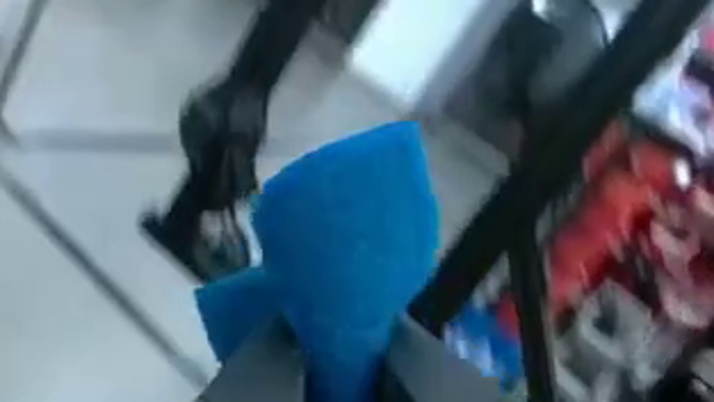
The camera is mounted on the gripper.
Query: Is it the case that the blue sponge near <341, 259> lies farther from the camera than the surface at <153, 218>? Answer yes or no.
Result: No.
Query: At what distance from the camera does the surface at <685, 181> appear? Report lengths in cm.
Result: The camera is 218.2 centimetres from the surface at <685, 181>.
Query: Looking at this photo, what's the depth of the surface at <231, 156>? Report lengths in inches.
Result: Approximately 26.5 inches.
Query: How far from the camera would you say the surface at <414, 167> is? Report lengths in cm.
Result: Around 9.5 centimetres.
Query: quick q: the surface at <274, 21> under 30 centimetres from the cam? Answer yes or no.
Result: No.
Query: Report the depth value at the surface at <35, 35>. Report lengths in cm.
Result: The surface at <35, 35> sits about 326.8 centimetres away.
